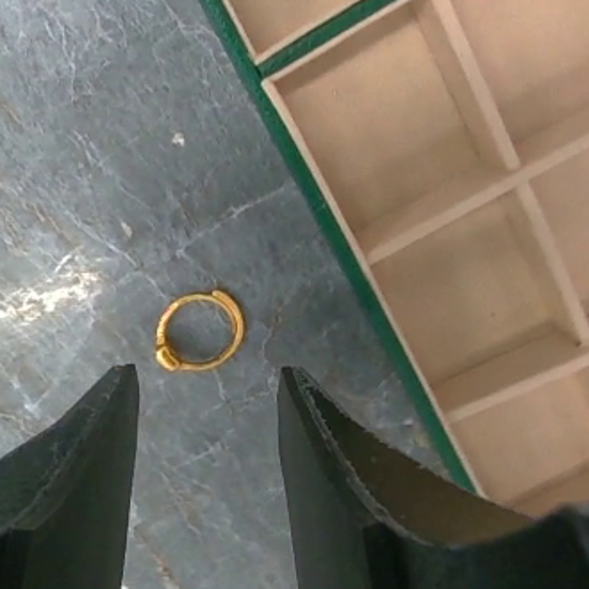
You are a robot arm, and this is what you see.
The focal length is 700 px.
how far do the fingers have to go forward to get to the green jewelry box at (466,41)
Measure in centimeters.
5.3 cm.

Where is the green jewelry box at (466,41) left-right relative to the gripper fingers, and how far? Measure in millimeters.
55 mm to the right.

